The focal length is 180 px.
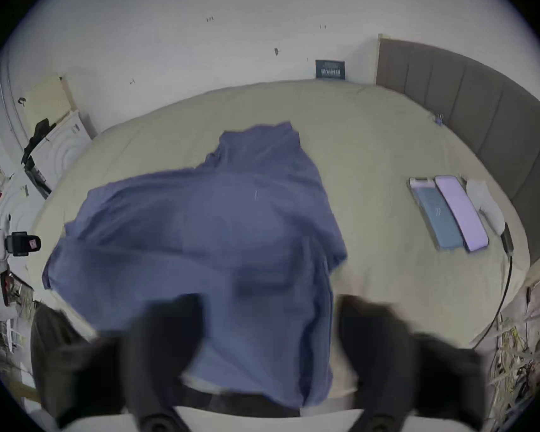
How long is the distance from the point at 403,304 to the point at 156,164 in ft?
1.769

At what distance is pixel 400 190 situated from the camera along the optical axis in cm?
24.8

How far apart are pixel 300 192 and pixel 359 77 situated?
108.2cm

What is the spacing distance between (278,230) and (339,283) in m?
0.102

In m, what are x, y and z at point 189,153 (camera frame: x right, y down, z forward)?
(-0.188, -0.145, 0.374)

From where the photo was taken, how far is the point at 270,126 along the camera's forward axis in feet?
1.265

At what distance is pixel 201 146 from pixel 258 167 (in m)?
0.181

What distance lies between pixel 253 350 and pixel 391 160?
1.255 ft

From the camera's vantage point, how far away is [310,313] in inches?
6.63

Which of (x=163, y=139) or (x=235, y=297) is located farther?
(x=163, y=139)

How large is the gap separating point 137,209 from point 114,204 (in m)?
0.089

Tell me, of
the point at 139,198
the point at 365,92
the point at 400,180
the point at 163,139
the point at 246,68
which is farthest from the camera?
the point at 246,68

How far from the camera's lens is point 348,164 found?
0.292 m

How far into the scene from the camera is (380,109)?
429 mm

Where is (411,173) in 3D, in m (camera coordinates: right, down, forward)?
(0.271, -0.082, 0.266)

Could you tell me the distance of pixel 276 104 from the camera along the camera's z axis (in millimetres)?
511

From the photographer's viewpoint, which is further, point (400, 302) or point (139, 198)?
point (139, 198)

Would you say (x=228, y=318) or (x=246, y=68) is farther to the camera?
(x=246, y=68)

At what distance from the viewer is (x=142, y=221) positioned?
0.870 ft

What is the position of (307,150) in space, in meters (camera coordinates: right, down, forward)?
(0.072, -0.126, 0.326)

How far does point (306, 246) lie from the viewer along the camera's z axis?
0.709ft

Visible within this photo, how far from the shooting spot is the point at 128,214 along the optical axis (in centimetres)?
27.4

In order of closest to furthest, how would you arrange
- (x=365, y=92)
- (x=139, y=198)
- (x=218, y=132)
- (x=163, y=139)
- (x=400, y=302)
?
(x=400, y=302) → (x=139, y=198) → (x=218, y=132) → (x=163, y=139) → (x=365, y=92)
